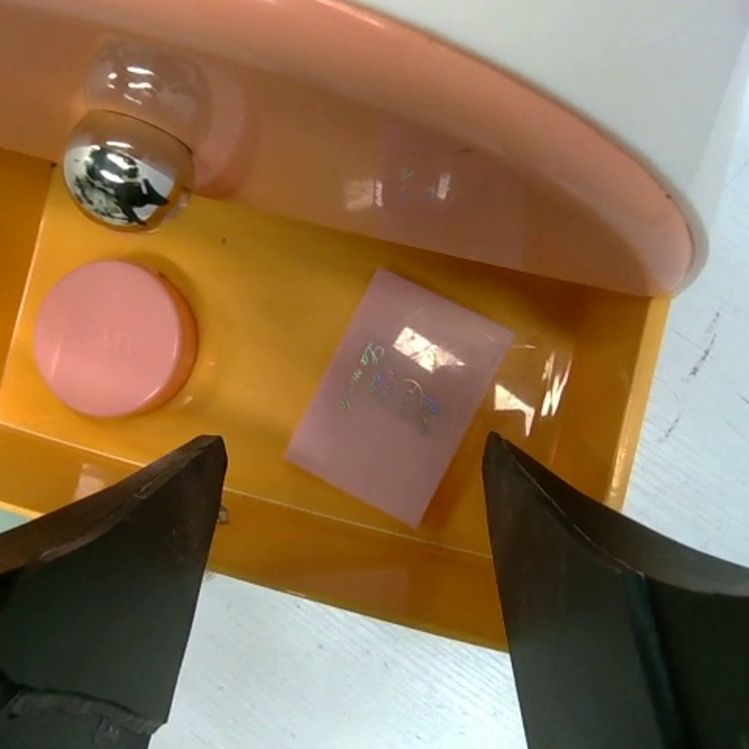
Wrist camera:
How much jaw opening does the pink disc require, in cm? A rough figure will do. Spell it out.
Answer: Six centimetres.
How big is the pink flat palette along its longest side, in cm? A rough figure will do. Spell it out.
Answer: Seven centimetres.
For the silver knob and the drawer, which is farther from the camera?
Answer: The drawer.
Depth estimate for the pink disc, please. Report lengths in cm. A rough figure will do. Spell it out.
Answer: Twenty-one centimetres.
